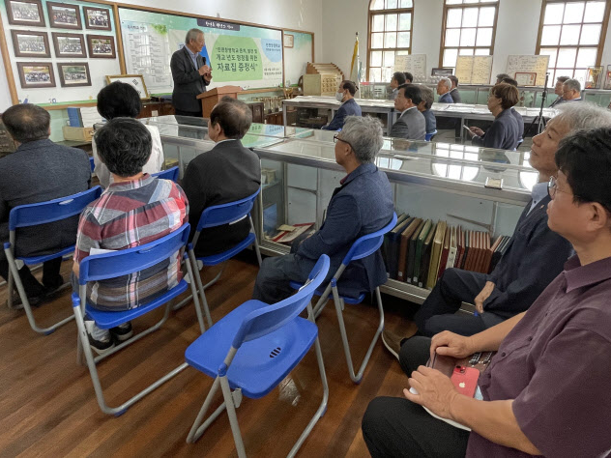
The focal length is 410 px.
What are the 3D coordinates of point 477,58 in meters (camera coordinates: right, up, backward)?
(3.00, 2.98, -6.98)

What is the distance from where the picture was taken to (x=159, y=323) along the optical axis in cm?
229

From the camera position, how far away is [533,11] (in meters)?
7.77

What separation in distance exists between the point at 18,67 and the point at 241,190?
395cm

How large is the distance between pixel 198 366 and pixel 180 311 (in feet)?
3.97

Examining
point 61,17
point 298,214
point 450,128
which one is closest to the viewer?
point 298,214

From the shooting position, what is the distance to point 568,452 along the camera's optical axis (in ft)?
2.23

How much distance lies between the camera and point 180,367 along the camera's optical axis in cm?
194

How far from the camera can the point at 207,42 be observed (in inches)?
275

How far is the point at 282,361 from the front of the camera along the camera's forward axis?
1318mm

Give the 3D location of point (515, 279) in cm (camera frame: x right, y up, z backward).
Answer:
(76, -18, -143)

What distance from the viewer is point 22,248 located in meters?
2.11

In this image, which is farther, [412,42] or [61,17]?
[412,42]

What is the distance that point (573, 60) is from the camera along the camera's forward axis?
25.8 ft

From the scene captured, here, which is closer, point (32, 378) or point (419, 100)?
point (32, 378)

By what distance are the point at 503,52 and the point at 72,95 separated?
7.85 meters

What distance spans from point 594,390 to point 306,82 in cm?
898

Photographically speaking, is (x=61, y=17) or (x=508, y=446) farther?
(x=61, y=17)

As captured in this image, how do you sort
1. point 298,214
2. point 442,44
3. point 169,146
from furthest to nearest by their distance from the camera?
1. point 442,44
2. point 169,146
3. point 298,214

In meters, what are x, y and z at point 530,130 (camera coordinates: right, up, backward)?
(2.78, 1.21, -4.89)

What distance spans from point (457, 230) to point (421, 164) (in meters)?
0.41

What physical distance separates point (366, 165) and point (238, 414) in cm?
118

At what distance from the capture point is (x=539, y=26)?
7.81 meters
